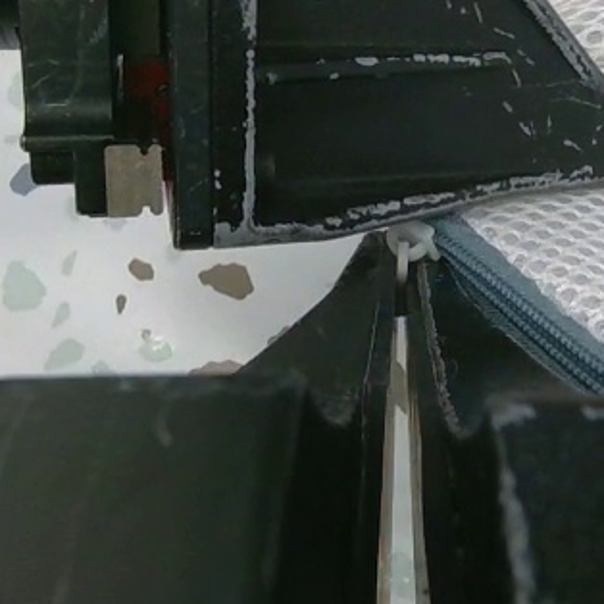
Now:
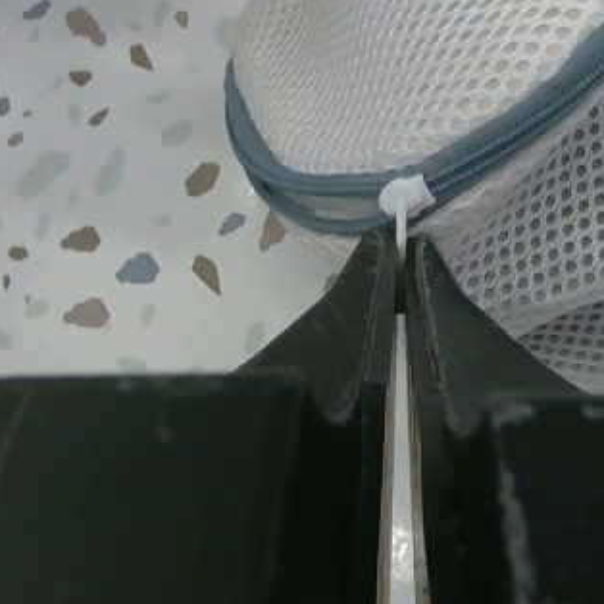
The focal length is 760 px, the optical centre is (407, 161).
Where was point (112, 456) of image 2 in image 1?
on the gripper
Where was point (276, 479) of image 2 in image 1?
on the gripper
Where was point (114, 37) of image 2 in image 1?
hidden
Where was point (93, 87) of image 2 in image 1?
hidden
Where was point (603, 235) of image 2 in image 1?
out of view
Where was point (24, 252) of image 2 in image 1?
[149, 272]
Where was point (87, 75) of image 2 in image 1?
hidden
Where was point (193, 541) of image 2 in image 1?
on the gripper
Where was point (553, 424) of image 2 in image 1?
on the gripper
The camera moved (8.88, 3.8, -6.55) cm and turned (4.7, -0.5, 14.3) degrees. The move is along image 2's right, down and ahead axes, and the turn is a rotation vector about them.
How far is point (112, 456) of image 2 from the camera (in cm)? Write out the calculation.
Match in image 1: it moves with the camera, so can't triangulate
Depth ~ 3.2 cm
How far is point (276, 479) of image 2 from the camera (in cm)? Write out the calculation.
Match in image 1: it moves with the camera, so can't triangulate
Depth ~ 3.5 cm
